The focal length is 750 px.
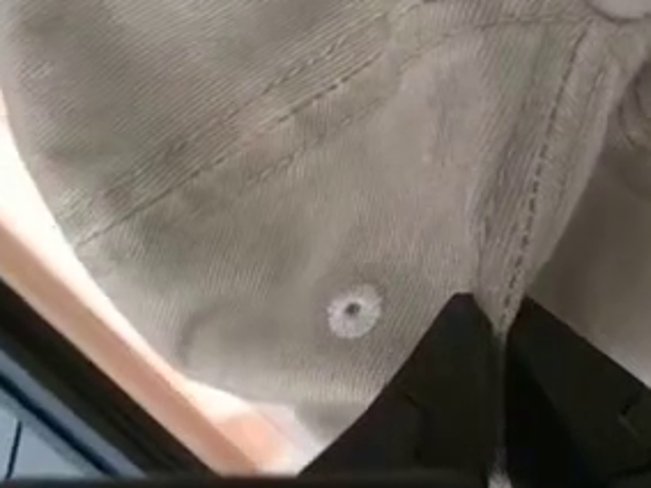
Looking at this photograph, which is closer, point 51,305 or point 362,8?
point 362,8

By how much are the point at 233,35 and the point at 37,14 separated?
0.033 metres

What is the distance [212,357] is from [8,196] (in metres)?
0.124

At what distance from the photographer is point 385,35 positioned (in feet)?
0.414

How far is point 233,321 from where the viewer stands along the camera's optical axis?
0.444 ft

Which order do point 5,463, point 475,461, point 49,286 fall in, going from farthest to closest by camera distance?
1. point 5,463
2. point 49,286
3. point 475,461

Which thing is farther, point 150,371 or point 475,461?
point 150,371

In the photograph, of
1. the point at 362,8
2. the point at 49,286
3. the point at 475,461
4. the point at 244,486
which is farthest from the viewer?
the point at 49,286

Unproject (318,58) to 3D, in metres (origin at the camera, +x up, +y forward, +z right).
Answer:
(0.033, 0.131, -0.001)

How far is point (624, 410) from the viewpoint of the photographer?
67mm

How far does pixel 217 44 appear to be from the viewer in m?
0.134

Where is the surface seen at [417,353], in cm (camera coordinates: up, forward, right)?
(-1.2, 8.4, 1.1)

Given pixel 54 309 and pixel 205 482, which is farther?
pixel 54 309

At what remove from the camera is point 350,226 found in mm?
130

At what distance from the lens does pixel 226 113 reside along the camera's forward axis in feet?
0.443

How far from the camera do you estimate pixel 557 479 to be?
71 millimetres

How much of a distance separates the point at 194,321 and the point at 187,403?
0.136 m

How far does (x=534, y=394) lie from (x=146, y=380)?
204mm

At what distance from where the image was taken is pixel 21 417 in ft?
0.859

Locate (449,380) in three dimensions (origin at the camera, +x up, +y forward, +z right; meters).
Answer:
(-0.014, 0.076, 0.013)

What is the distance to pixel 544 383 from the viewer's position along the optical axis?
0.247ft
